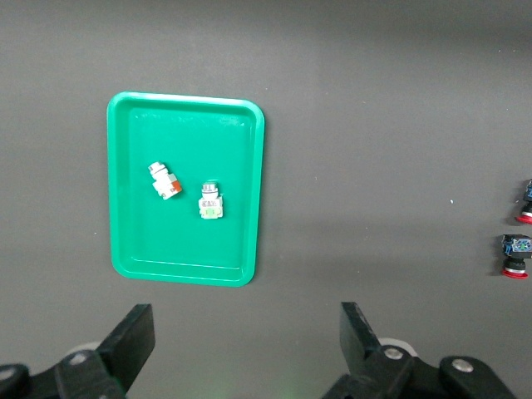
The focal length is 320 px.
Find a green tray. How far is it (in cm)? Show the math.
Pixel: (205, 139)
Edge pixels: (175, 282), (187, 96)
Apparent size = √((187 - 175)² + (282 - 96)²) = 186 px
Real size ≈ 33.2 cm
Depth = focal length × real size / apparent size = 320 × 33.2 / 186 = 57.1 cm
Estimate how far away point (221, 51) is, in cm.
53.6
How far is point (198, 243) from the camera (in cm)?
60.7
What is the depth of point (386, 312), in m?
0.63
